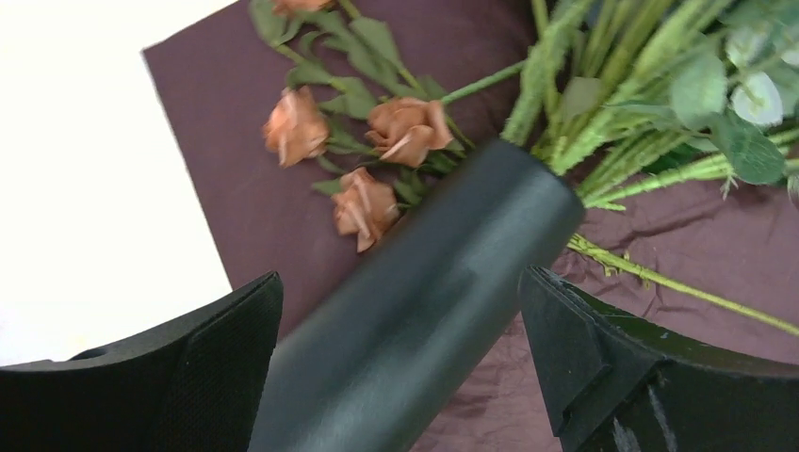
If I want to set a napkin beside the black vase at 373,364 on the side facing the cream-white flower at 756,99, which side of the black vase is that in the image, left or right?
(A) left
(B) right
-> B
If a cloth is pulled across the picture starting from the right edge, which gets covered first: the cream-white flower at 756,99 or the black vase?
(A) the black vase
(B) the cream-white flower
-> B
